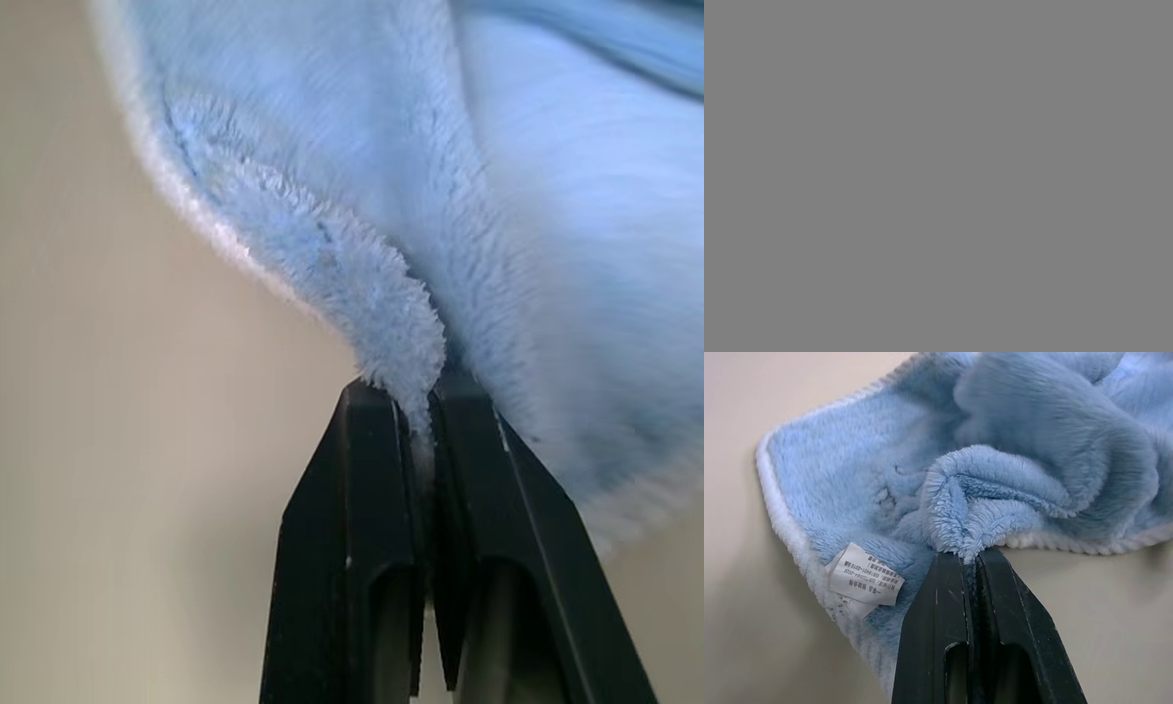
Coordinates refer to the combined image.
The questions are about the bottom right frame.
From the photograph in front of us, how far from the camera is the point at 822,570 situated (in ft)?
0.33

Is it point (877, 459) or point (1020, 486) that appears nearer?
point (1020, 486)

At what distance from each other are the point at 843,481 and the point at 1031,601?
0.10m

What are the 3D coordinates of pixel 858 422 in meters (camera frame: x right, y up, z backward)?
(-0.042, 0.055, -0.150)

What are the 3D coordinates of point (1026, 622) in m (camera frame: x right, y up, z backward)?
(0.019, -0.020, -0.062)

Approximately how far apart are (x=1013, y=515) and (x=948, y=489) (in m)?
0.02

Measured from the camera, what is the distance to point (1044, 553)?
11.0 cm

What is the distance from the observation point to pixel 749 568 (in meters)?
0.12

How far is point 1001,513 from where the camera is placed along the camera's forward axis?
0.312 feet

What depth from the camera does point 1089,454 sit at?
88mm

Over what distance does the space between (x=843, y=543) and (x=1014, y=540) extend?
2.47 inches

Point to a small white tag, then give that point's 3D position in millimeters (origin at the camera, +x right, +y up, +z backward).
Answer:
(865,581), at (-24, -17, -94)

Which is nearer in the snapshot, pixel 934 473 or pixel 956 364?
pixel 934 473

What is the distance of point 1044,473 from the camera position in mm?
96

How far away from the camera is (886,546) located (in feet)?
0.34

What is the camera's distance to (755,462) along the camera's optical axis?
0.15 m
